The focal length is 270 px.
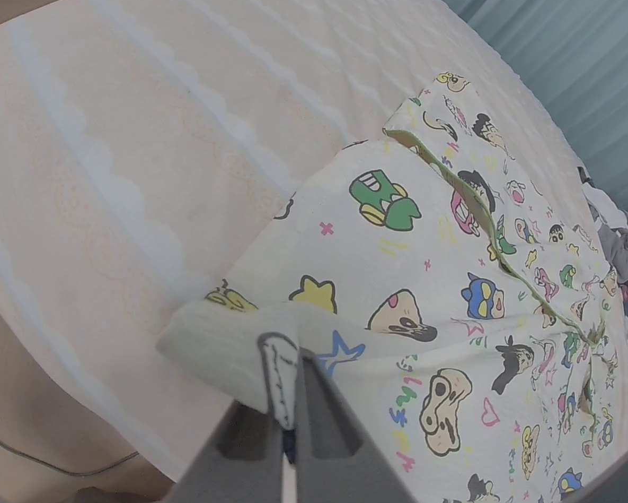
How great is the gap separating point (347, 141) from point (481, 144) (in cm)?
19.7

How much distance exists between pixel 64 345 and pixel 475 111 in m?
0.438

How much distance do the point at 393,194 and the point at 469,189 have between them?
0.082 m

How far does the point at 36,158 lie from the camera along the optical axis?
3.52 inches

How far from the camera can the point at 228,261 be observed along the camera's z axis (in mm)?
122

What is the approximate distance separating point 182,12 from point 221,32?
4.3 cm

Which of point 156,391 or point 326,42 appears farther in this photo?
point 326,42

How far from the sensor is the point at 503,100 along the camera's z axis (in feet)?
1.646

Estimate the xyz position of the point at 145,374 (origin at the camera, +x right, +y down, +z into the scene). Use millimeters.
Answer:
(-68, 54, 99)

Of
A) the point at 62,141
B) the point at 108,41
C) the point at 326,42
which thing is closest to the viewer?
the point at 62,141

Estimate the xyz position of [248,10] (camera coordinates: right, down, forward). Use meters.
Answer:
(-0.062, -0.241, 0.207)

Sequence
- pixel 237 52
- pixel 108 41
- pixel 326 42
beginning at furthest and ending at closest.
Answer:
pixel 326 42
pixel 237 52
pixel 108 41

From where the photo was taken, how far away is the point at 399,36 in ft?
1.160

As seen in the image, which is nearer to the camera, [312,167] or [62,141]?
[62,141]

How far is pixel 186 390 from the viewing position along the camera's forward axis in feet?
0.347

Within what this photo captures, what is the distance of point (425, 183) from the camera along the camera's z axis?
0.632ft

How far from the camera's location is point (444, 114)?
26.7 cm

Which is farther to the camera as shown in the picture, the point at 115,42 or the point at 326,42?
the point at 326,42

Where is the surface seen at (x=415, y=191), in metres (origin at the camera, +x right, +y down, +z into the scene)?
(0.072, -0.040, 0.186)

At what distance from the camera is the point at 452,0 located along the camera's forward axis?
95.8 cm

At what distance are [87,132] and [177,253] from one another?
3.21 inches

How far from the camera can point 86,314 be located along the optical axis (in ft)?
0.310

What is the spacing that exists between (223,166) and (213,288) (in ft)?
0.210
